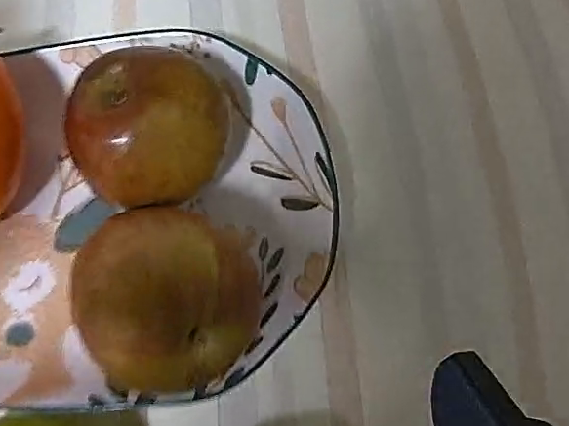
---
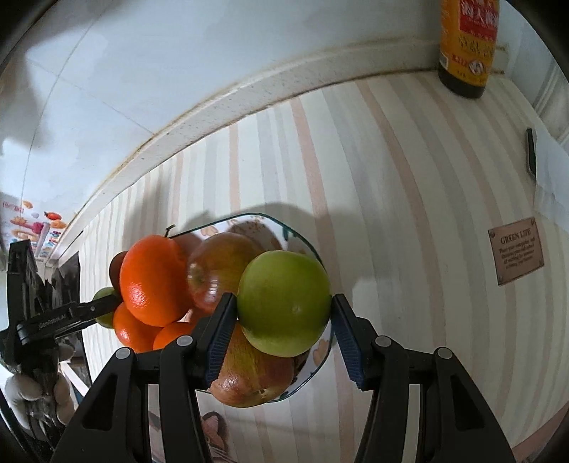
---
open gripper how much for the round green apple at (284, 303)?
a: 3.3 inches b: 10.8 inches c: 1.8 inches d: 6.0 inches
c: 1.8 inches
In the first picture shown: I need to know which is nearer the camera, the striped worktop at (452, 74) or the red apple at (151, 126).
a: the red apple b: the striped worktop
a: the red apple
